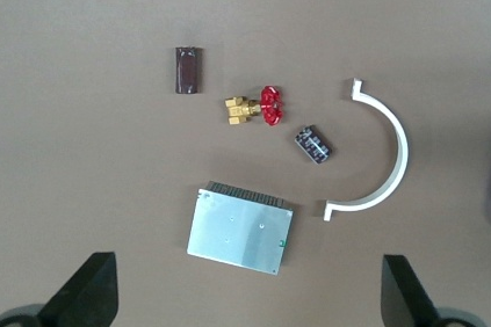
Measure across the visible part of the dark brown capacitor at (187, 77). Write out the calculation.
Real size ≈ 6.0 cm
Edge pixels: (187, 48), (187, 93)
Size in pixels = 93 − 48 = 45 px
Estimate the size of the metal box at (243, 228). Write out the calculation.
Real size ≈ 13.0 cm
Edge pixels: (193, 215), (286, 239)
Size in pixels = √((286 − 193)² + (239 − 215)²) = 96 px
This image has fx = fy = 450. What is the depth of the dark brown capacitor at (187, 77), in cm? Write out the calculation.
Depth = focal length × real size ÷ size in pixels = 450 × 6.0 ÷ 45 = 60.0 cm
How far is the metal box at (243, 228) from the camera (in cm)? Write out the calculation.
Depth = focal length × real size ÷ size in pixels = 450 × 13.0 ÷ 96 = 60.9 cm
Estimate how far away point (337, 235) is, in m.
0.649
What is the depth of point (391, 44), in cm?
59.8
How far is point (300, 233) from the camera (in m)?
0.652
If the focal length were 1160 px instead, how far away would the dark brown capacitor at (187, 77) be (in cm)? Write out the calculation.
Depth = focal length × real size ÷ size in pixels = 1160 × 6.0 ÷ 45 = 154.7 cm
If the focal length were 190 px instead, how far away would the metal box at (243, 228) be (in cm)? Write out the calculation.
Depth = focal length × real size ÷ size in pixels = 190 × 13.0 ÷ 96 = 25.7 cm
